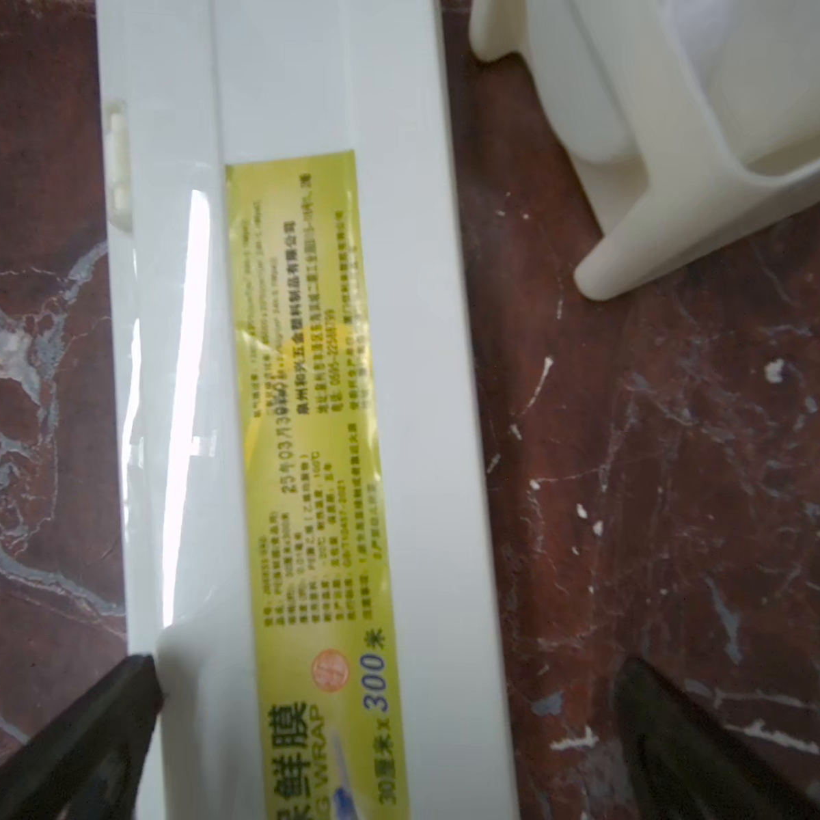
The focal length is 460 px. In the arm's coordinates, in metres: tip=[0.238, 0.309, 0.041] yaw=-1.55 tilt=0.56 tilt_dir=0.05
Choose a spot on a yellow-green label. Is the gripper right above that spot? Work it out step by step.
Yellow-green label: pixel (323, 610)
Spot straight below the gripper: (381, 674)
Offset right in the image ≈ -0.012 m
Offset up in the image ≈ 0.012 m
Image right, in the arm's axes = (cos(yaw), sin(yaw)) = (cos(-1.55), sin(-1.55)) = (0.021, -1.000)
Image up, in the arm's axes = (-sin(yaw), cos(yaw)) = (1.000, 0.021)
Move = offset right × image right + offset up × image up = -0.012 × (0.021, -1.000) + 0.012 × (1.000, 0.021) = (0.012, 0.012) m
Target = tip + move = (0.238, 0.309) + (0.012, 0.012) = (0.250, 0.321) m
Distance to move = √(0.012² + 0.012²) = 0.017 m
Lined up (within 0.02 m)? 0.017 < 0.02, so yes
